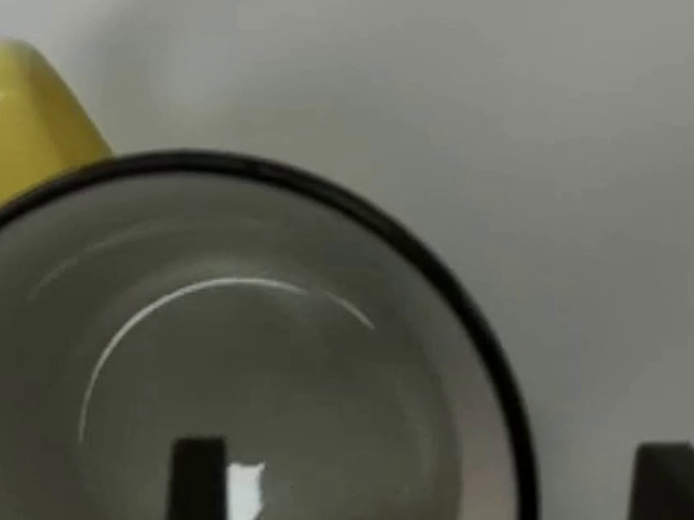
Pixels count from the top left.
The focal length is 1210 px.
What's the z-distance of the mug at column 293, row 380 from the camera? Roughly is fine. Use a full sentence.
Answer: Seen from the camera, the mug at column 293, row 380 lies at a depth of 23 cm.
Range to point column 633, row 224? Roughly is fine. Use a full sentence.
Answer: The distance from the camera to point column 633, row 224 is 24 cm.
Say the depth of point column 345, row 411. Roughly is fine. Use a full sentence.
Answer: The camera is separated from point column 345, row 411 by 23 cm.
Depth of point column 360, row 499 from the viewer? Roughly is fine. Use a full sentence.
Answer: The depth at point column 360, row 499 is 23 cm.
